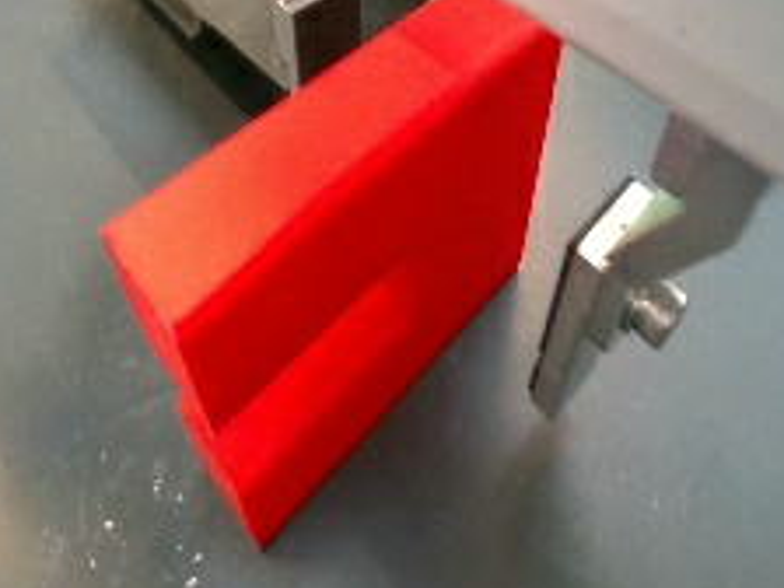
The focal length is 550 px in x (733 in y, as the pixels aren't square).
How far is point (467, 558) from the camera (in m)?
0.130
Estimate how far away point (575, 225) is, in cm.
18.0
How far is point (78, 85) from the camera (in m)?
0.217
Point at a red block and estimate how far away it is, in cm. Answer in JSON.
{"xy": [292, 281], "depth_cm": 9.5}
